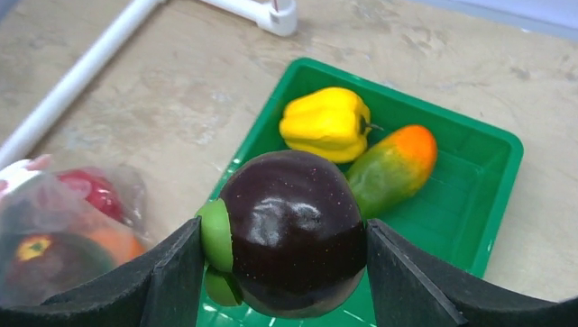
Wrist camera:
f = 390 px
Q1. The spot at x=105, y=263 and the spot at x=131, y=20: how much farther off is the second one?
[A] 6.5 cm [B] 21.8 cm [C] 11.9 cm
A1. [B] 21.8 cm

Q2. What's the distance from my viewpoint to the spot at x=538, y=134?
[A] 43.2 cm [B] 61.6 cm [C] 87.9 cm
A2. [A] 43.2 cm

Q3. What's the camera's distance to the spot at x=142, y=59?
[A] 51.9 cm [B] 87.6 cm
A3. [A] 51.9 cm

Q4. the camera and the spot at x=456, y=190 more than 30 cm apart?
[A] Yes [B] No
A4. [A] Yes

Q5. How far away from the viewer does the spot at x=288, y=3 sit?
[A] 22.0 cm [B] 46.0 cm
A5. [B] 46.0 cm

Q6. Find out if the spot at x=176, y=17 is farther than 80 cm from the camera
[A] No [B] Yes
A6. [A] No

